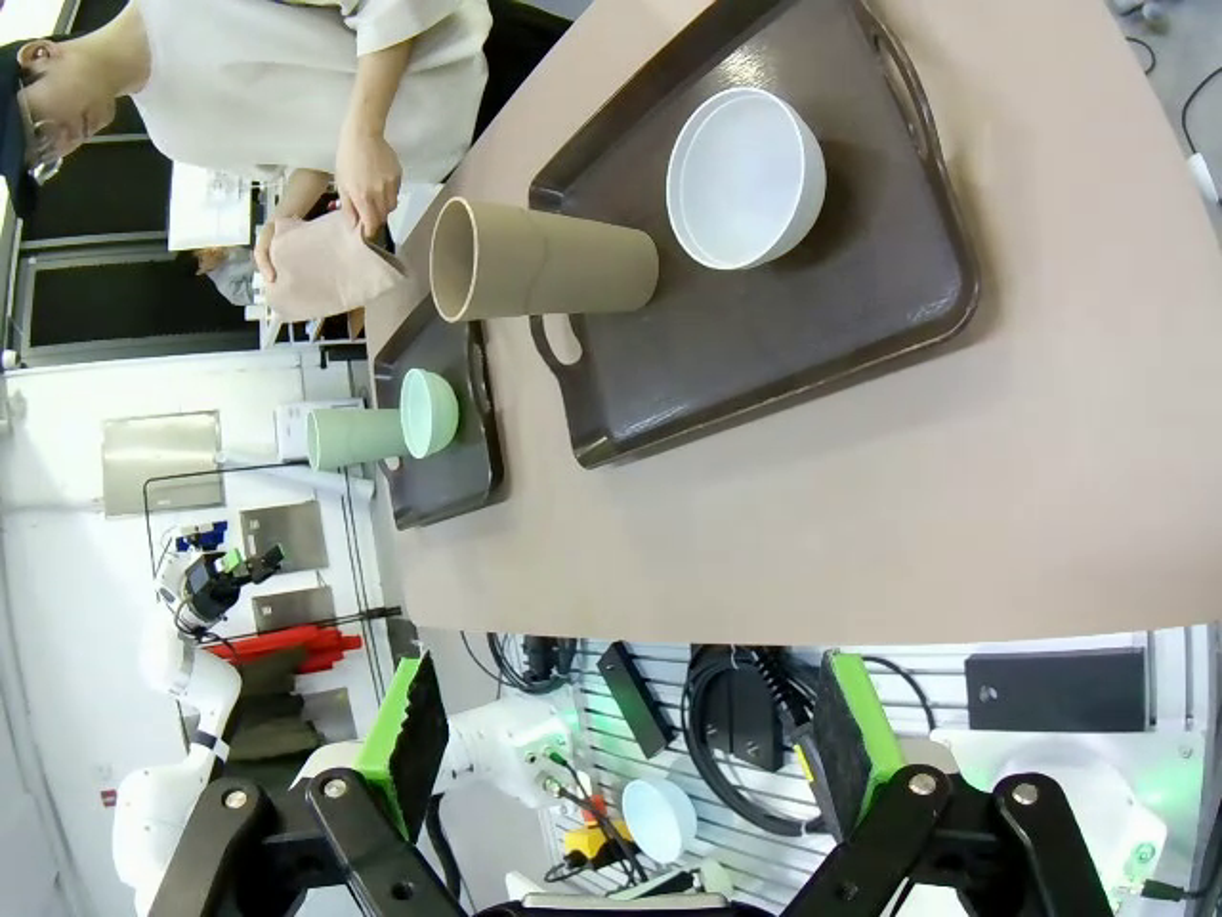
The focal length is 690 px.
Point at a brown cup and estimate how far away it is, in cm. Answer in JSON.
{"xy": [503, 262], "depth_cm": 43.6}
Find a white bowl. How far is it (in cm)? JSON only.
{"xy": [745, 172], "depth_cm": 42.7}
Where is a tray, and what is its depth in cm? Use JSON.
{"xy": [732, 344], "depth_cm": 47.7}
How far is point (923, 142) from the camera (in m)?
0.33
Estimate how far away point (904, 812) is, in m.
0.08
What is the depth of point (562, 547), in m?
0.70
